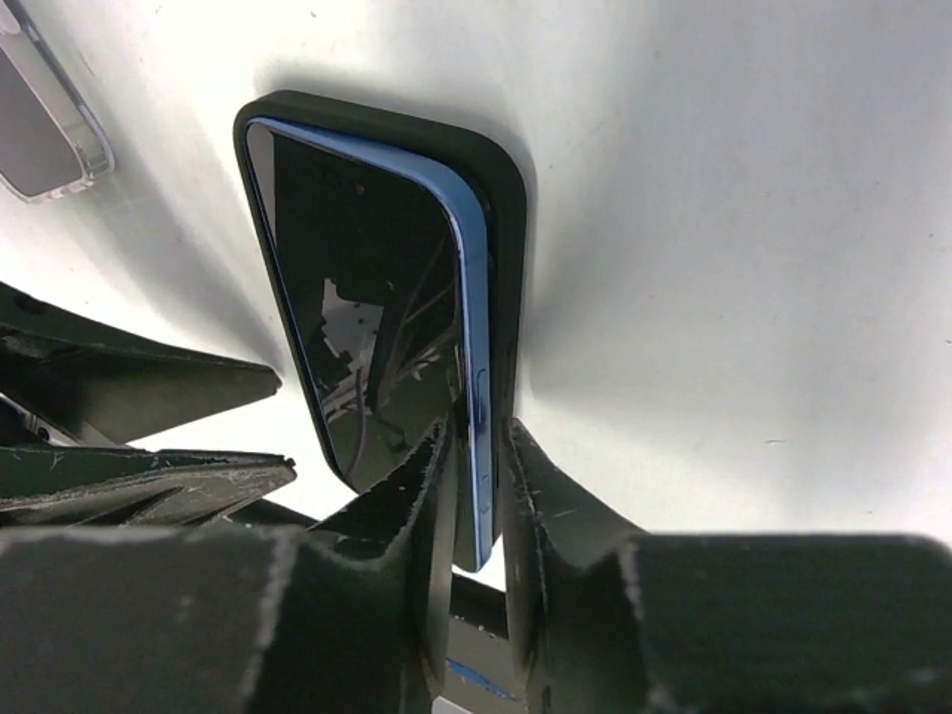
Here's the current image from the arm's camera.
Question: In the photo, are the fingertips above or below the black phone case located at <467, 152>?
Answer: The fingertips appear below the black phone case located at <467, 152> in the photo.

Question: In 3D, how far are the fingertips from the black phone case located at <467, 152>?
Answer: My estimate: 68 millimetres.

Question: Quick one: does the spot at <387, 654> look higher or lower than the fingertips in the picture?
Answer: In the picture, the spot at <387, 654> appears lower than the fingertips.

